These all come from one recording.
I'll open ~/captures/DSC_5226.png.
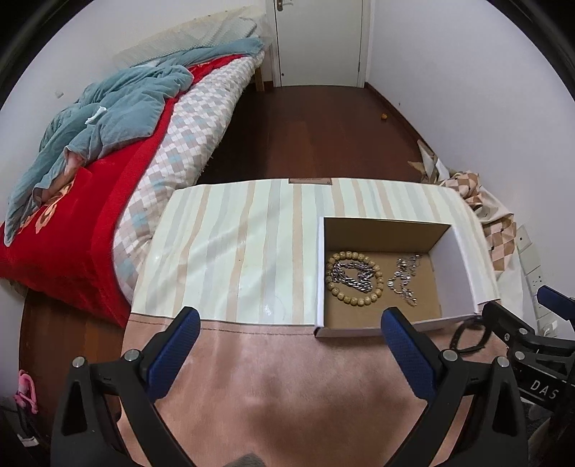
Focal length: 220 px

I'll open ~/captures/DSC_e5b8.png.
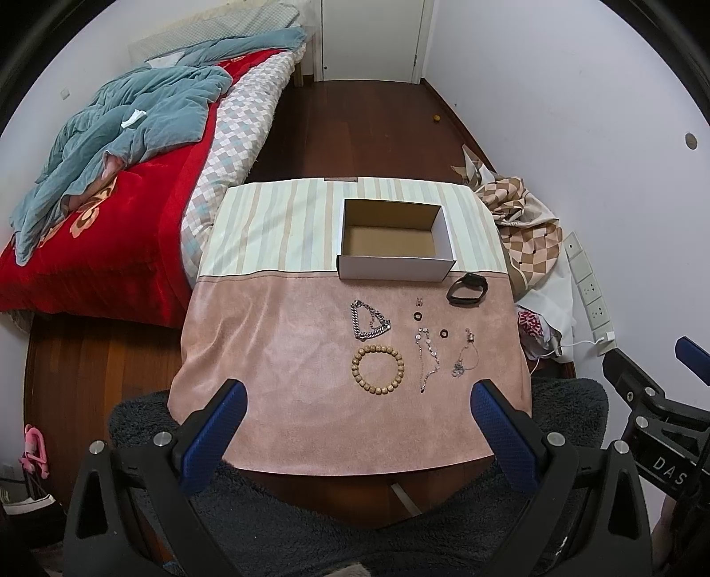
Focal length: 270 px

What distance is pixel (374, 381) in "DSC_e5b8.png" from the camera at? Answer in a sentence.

It's 377 mm away.

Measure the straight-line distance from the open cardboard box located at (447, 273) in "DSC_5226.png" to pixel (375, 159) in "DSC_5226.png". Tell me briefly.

approx 1031 mm

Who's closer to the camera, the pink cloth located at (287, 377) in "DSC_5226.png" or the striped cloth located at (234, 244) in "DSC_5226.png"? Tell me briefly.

Closer: the pink cloth

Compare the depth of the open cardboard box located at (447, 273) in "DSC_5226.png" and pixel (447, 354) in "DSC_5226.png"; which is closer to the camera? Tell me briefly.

Pixel (447, 354) in "DSC_5226.png", I think.

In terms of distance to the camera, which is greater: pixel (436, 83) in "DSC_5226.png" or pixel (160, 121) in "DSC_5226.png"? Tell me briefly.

Probably pixel (436, 83) in "DSC_5226.png".

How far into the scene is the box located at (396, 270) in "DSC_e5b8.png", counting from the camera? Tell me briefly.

Roughly 418 mm from the viewpoint.

